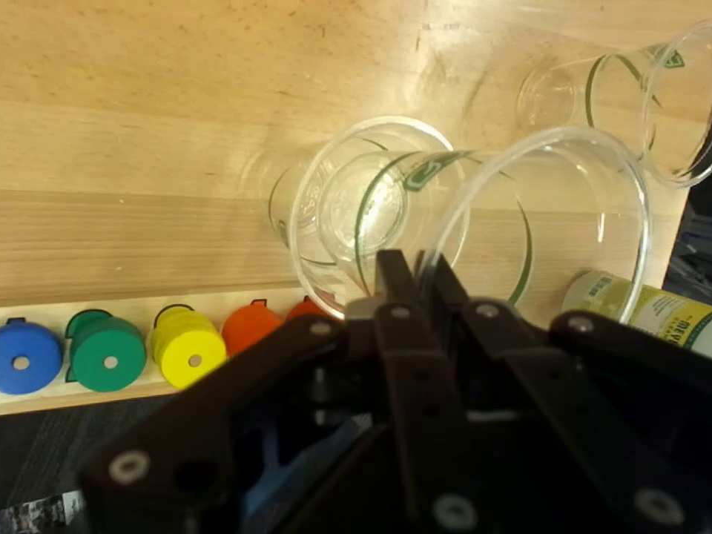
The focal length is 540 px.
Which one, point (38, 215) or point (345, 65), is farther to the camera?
point (345, 65)

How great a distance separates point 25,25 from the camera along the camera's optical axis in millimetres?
245

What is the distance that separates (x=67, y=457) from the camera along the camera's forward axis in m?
1.22

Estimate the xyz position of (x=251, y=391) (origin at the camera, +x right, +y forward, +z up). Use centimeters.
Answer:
(-2.0, 10.1, -2.3)

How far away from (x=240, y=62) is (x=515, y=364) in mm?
251

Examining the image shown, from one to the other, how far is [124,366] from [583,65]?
354mm

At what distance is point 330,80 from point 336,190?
67mm

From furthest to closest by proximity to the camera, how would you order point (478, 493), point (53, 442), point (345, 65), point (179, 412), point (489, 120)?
point (53, 442), point (489, 120), point (345, 65), point (179, 412), point (478, 493)

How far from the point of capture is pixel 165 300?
0.30m

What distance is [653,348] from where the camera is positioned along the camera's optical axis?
11.8cm

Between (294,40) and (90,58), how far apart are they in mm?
110

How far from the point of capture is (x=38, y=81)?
0.25 meters

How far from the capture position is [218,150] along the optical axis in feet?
1.00

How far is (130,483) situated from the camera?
7.9 centimetres

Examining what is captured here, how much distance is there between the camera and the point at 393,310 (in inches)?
5.21

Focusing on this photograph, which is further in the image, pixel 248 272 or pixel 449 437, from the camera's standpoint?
pixel 248 272

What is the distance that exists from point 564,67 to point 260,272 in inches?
10.61

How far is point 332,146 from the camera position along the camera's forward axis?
1.099 feet

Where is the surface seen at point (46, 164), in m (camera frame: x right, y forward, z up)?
(-0.156, 0.265, 0.052)

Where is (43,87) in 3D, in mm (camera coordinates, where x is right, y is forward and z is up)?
(-152, 255, 87)

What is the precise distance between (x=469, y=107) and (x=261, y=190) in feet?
0.53

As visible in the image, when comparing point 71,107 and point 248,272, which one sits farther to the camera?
point 248,272

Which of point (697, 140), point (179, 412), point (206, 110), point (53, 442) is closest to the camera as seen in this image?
point (179, 412)
